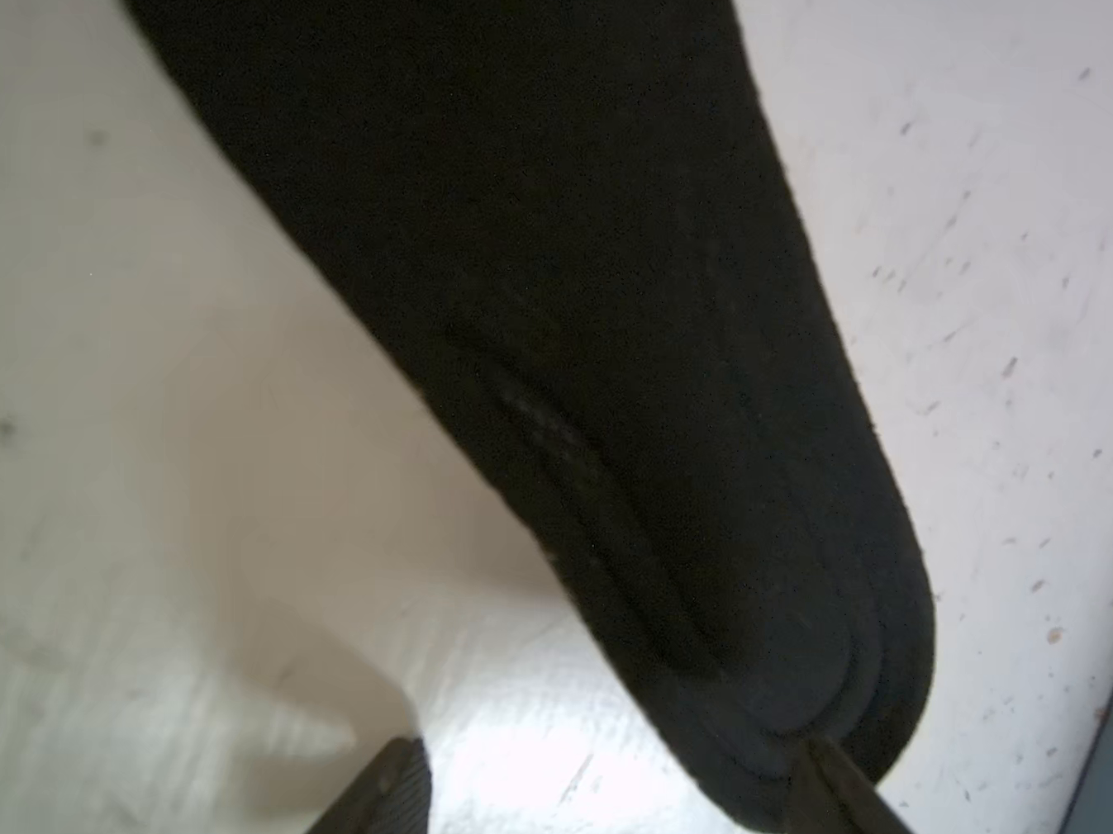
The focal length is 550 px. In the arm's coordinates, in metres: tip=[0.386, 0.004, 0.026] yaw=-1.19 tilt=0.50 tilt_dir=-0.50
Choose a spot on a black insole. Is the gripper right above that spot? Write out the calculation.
Black insole: at (494, 135)
Where the gripper would land: (581, 714)
Gap right in the picture ≈ -0.015 m
Gap up in the picture ≈ 0.095 m
Picture right, in the arm's axes = (cos(yaw), sin(yaw)) = (cos(-1.19), sin(-1.19)) = (0.372, -0.928)
Picture up, in the arm's axes = (-sin(yaw), cos(yaw)) = (0.928, 0.372)
Move = gap right × picture right + gap up × picture up = -0.015 × (0.372, -0.928) + 0.095 × (0.928, 0.372) = (0.083, 0.049) m
Target = tip + move = (0.386, 0.004) + (0.083, 0.049) = (0.469, 0.053) m
Distance to move = √(0.083² + 0.049²) = 0.096 m
Lined up (within 0.02 m)? 0.096 ≥ 0.02, so no
